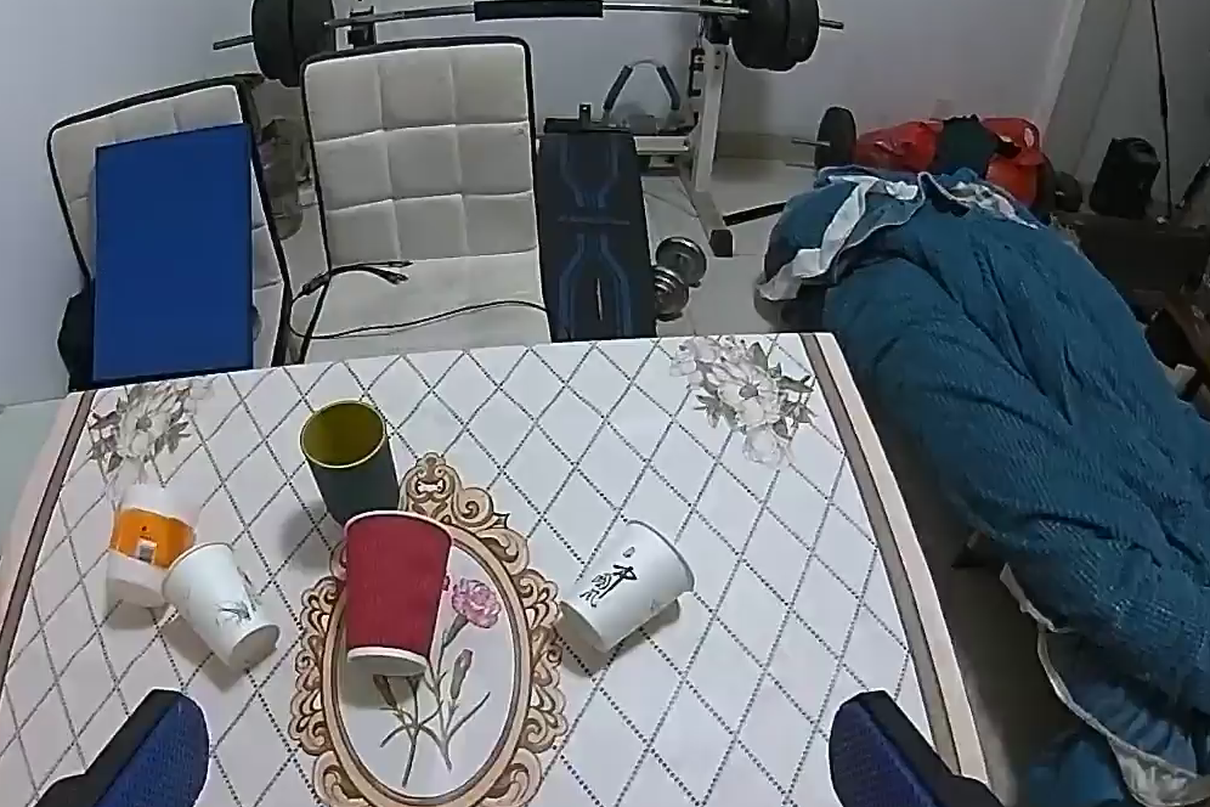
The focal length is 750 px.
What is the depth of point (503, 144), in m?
1.26
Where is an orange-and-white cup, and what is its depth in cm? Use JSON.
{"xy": [148, 525], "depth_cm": 60.1}
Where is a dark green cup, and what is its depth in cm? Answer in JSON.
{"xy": [344, 438], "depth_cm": 62.8}
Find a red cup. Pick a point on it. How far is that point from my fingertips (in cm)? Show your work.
Where the fingertips would meet: at (522, 690), depth ~ 12.9 cm
Red cup: at (399, 553), depth ~ 57.1 cm
Ahead = object depth - fingertip depth = 57.1 - 12.9 = 44.2 cm
Right of the fingertips ~ -9.1 cm
Down from the fingertips ~ 1.7 cm
Distance = sqrt(ahead**2 + right**2 + down**2) = sqrt(44.2**2 + (-9.1)**2 + 1.7**2) = 45.2 cm
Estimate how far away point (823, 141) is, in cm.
236.1
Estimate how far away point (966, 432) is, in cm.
124.7
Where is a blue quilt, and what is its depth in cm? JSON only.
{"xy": [1040, 449], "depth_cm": 113.9}
